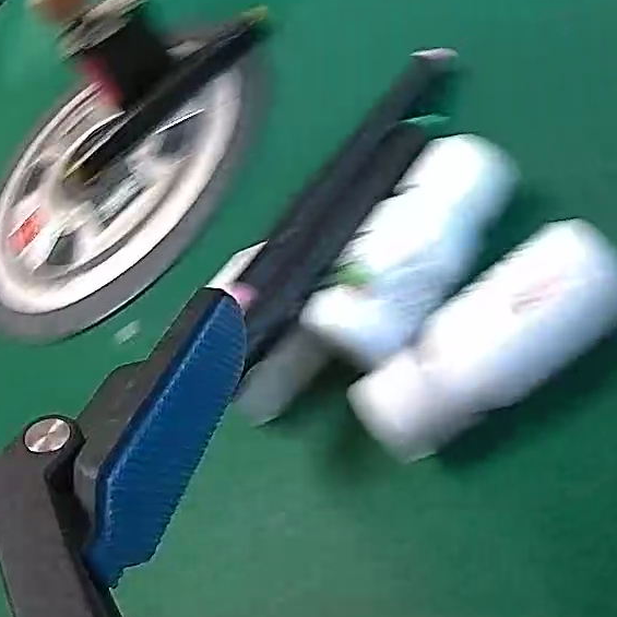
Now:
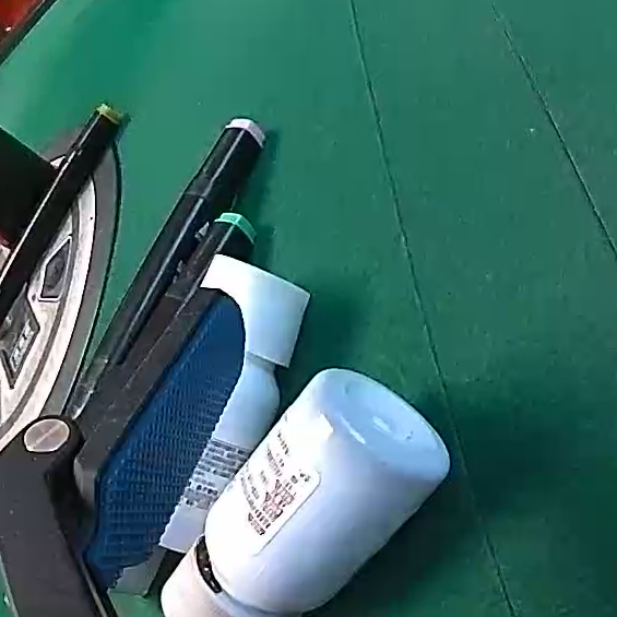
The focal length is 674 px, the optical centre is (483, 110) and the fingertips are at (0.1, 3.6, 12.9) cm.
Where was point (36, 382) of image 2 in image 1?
[135, 234]
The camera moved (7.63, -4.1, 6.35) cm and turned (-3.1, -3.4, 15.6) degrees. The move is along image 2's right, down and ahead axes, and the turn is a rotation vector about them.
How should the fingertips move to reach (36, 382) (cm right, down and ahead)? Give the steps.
Same point in image 1: (135, 234)
Lens distortion: too large to triangulate
Estimated depth ~ 24.0 cm
Right of the camera ~ -20.6 cm
Down from the camera ~ 12.5 cm
From the fingertips = (right, down, depth) - fingertips = (-20.6, 12.5, 24.0) - (0.1, 3.6, 12.9) = (-20.7, 8.9, 11.1) cm
Is that point where the fingertips would close? no
